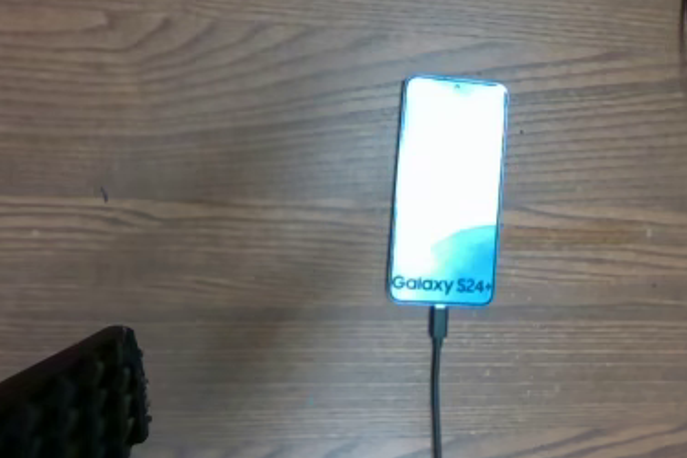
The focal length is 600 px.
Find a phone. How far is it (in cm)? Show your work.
Position in the image: (449, 174)
Edges: (440, 304), (455, 79)
Span in pixels = sqrt((455 - 440)**2 + (304 - 79)**2) = 225 px
Real span ~ 15.7 cm
Distance from the camera = focal length * real span / span in pixels = 600 * 15.7 / 225 = 41.9 cm
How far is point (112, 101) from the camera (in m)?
0.386
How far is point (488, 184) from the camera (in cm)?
42.3
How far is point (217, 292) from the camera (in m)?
0.392
